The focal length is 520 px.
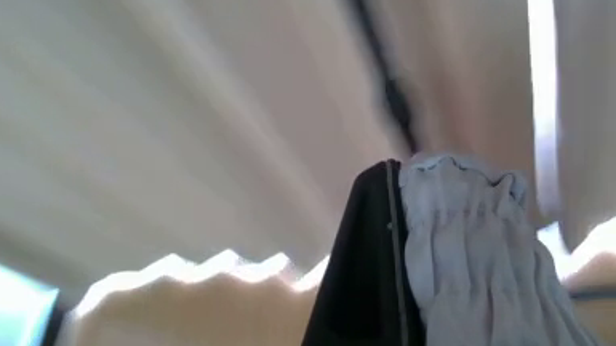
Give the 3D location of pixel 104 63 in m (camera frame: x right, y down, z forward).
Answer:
(-0.278, -0.151, 0.766)

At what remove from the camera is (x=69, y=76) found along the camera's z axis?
2.601 ft

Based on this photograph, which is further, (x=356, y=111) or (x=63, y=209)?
(x=63, y=209)

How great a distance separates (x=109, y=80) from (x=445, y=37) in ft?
1.579

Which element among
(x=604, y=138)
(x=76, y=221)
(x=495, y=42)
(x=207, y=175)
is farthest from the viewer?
(x=76, y=221)

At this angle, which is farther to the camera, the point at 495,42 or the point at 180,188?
the point at 180,188

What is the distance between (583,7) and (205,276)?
1179mm

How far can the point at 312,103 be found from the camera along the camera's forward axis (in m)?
0.799

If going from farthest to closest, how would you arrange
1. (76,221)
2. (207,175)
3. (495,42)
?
(76,221) → (207,175) → (495,42)

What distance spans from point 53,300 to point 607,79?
4.974ft

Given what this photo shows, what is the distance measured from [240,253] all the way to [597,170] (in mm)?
835

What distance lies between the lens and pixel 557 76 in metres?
0.672

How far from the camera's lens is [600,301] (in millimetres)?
1029

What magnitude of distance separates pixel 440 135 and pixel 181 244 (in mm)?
727

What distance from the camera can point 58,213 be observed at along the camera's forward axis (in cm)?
120.8

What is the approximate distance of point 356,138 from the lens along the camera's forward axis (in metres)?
0.875

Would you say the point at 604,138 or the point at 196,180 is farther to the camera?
the point at 196,180

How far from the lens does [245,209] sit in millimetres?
1111

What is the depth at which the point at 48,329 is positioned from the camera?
1.535 metres

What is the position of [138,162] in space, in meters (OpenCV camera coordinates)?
(-0.303, -0.018, 0.985)

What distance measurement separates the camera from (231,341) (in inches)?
52.93

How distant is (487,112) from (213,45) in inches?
15.94

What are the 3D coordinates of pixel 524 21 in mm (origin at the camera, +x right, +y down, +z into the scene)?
(258, -181, 606)
